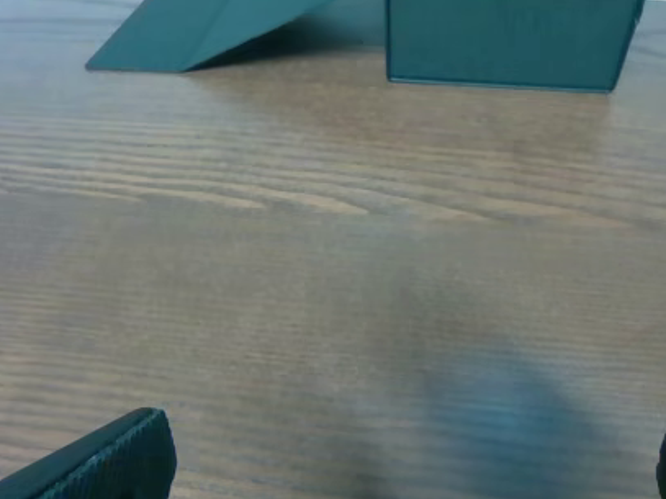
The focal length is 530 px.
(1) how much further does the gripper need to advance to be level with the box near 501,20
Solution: roughly 13.8 inches
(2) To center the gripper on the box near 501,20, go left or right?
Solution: right
